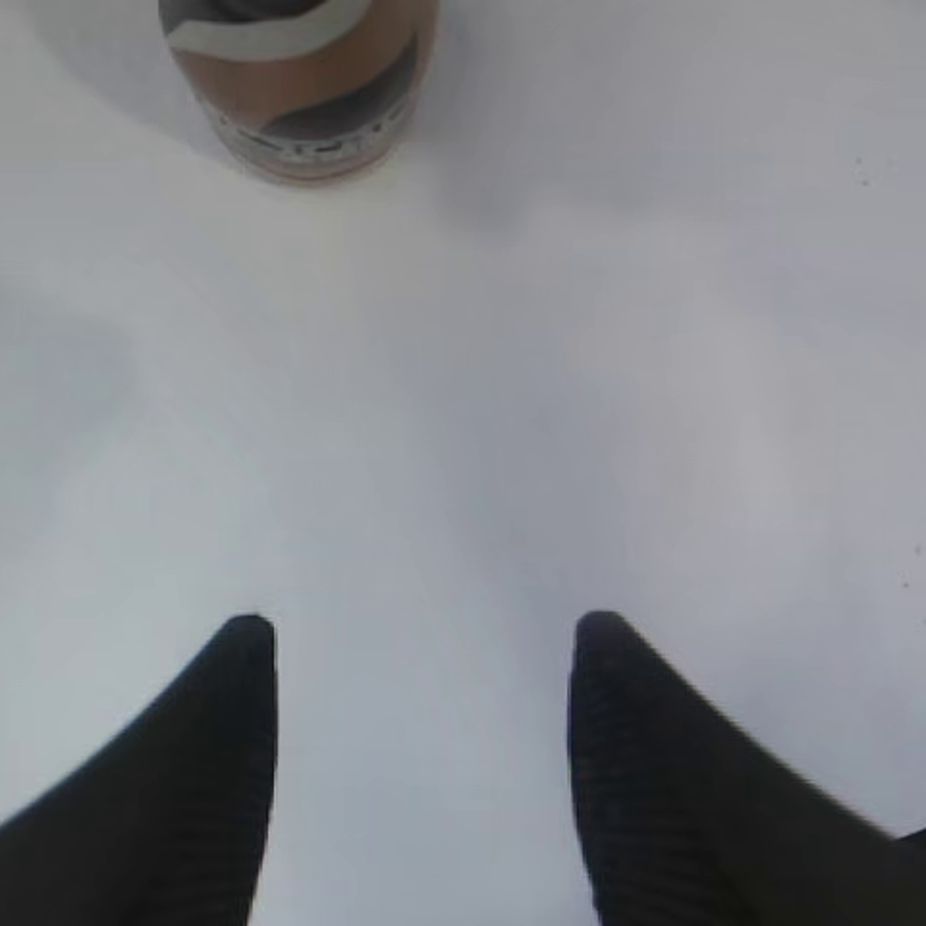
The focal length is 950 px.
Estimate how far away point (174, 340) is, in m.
0.278
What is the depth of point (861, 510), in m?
0.294
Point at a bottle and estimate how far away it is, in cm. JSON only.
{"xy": [303, 85], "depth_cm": 18.6}
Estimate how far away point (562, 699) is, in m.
0.293
